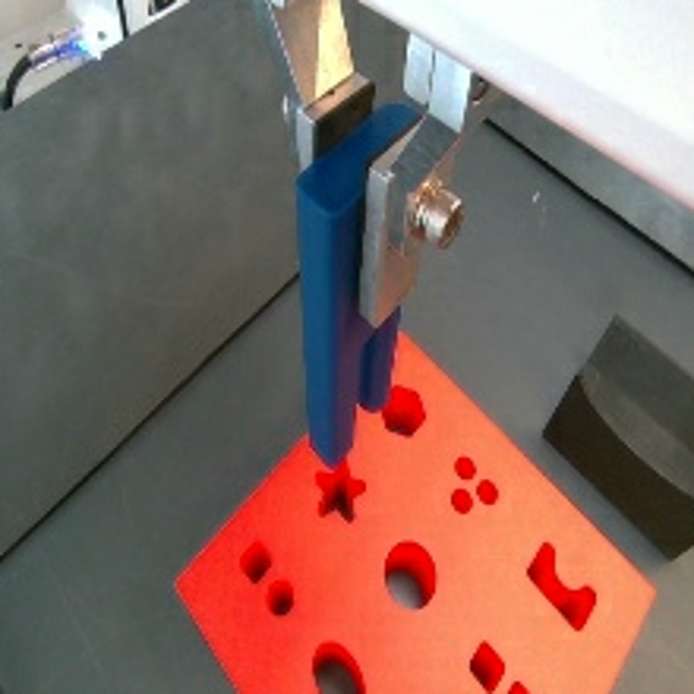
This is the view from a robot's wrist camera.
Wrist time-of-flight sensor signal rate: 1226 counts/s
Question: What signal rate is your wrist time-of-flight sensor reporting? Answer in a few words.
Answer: 1226 counts/s

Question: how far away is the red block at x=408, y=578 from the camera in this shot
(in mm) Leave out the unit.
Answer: 370

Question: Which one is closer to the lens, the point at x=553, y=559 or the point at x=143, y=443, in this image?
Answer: point at x=553, y=559

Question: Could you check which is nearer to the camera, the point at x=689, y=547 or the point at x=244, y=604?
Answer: point at x=244, y=604

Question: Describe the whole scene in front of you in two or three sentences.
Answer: Metal gripper fingers are holding a long blue piece upright above a red board with holes of various shapes, including a star, a hexagon and round openings. The board lies on a dark grey surface, and a dark block with a curved face sits to its right. Part of a white object crosses the top right corner, and a cable is visible at the top left.

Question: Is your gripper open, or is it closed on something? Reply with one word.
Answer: Closed

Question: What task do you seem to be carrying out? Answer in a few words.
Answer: Inserting a blue peg into a board

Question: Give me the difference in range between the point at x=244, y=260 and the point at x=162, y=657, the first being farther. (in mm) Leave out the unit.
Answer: 119

